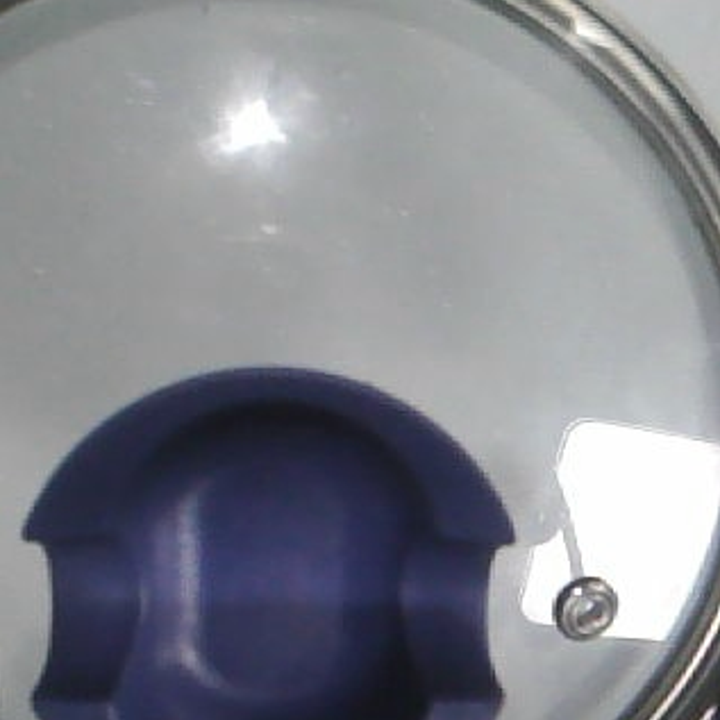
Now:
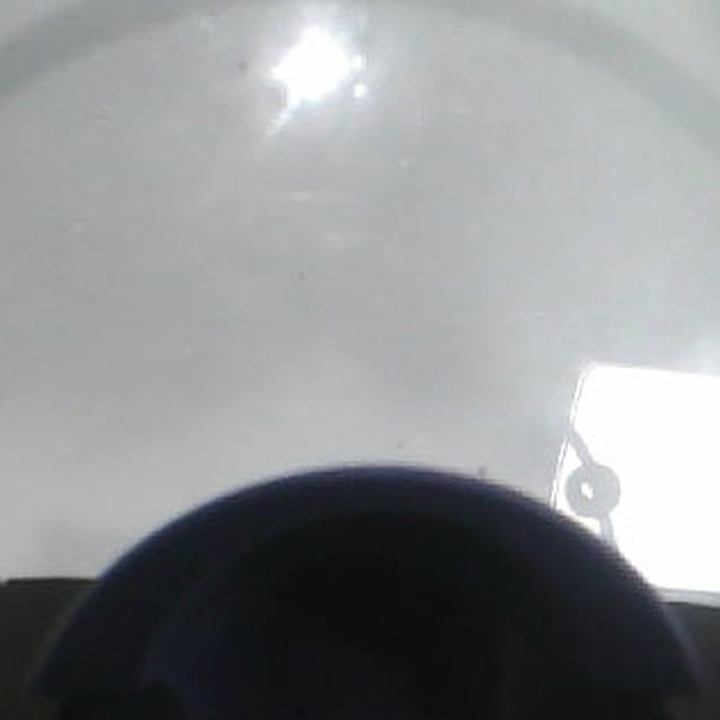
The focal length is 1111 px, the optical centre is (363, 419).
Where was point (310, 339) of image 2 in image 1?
[245, 307]
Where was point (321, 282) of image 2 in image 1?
[255, 262]
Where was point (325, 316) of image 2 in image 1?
[258, 289]
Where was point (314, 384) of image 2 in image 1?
[248, 345]
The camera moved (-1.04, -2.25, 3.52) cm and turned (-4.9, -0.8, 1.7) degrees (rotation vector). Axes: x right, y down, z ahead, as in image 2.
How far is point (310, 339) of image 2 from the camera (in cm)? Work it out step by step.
Match in image 1: (245, 307)
Lens distortion: small
Corrected for the turn = (245, 307) rotated by (4.9, 0.8, -1.7) degrees = (255, 214)
Parallax in y = 214 − 339 = -125 px
Pixels from centre = 214 − 419 = -205 px
Depth = (focal length × move down − pixels from centre × move ahead) ÷ parallax = (1111 × (-2.25) − (-205) × 3.52) ÷ (-125) = (-2499.75 − (-721.6)) ÷ (-125) = -1778.15 ÷ (-125) = 14.2 cm
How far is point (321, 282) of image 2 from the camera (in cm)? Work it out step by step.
Match in image 1: (255, 262)
Lens distortion: small
Corrected for the turn = (255, 262) rotated by (4.9, 0.8, -1.7) degrees = (263, 167)
Parallax in y = 167 − 282 = -115 px
Pixels from centre = 167 − 419 = -252 px
Depth = (focal length × move down − pixels from centre × move ahead) ÷ parallax = (1111 × (-2.25) − (-252) × 3.52) ÷ (-115) = (-2499.75 − (-887.04)) ÷ (-115) = -1612.71 ÷ (-115) = 14.0 cm
